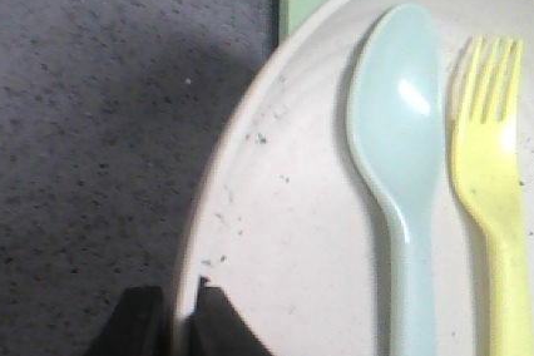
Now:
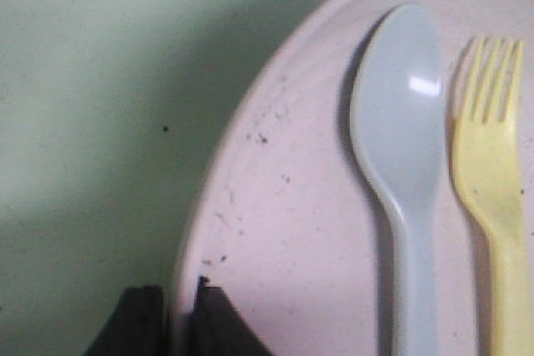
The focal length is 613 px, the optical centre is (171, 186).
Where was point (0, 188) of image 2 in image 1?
hidden
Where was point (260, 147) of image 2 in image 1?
moved
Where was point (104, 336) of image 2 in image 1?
on the gripper
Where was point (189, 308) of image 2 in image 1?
on the gripper
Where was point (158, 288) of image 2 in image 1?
on the gripper
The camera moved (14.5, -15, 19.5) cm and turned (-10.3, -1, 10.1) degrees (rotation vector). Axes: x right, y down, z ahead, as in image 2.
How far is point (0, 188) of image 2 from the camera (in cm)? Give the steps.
Same point in image 1: hidden, so can't triangulate
Estimated depth ≈ 14.9 cm
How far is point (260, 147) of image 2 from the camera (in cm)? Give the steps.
Same point in image 1: it moved, so can't triangulate
Estimated depth ≈ 14.3 cm
